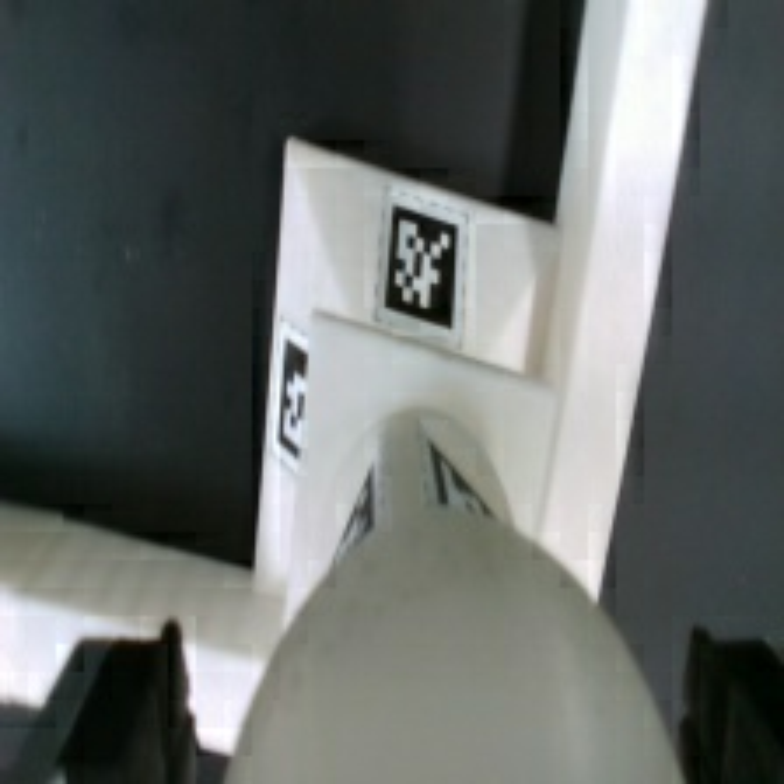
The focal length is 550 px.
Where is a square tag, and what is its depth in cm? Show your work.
Position in the image: (421, 292)
Opposite edges: (383, 264), (463, 270)
Apparent size = √((463 − 383)² + (270 − 264)²) = 80 px
Actual size ≈ 2.4 cm
Depth = focal length × actual size / apparent size = 550 × 2.4 / 80 = 16.5 cm
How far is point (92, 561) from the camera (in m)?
0.18
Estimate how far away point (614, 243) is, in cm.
15.3
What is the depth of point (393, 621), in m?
0.06
